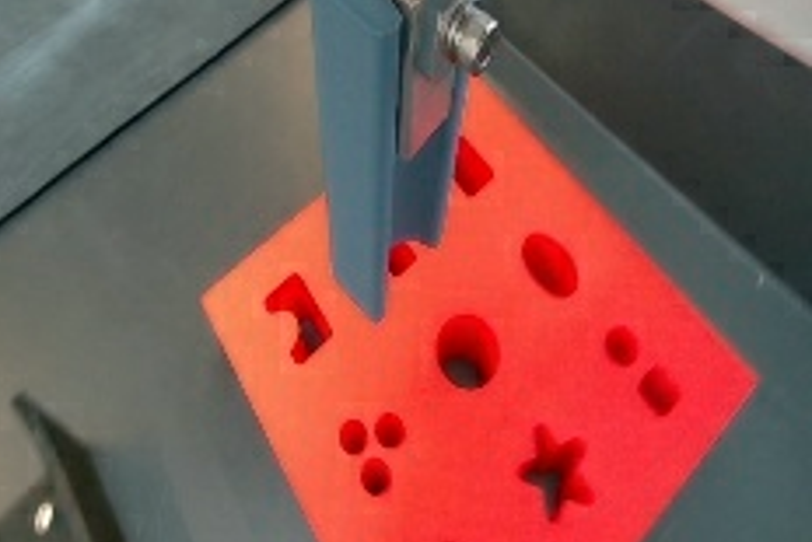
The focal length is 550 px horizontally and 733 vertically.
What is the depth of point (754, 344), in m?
0.35
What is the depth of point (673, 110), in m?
0.39
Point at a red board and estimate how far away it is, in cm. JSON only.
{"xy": [533, 393], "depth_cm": 30.1}
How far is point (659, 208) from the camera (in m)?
0.40
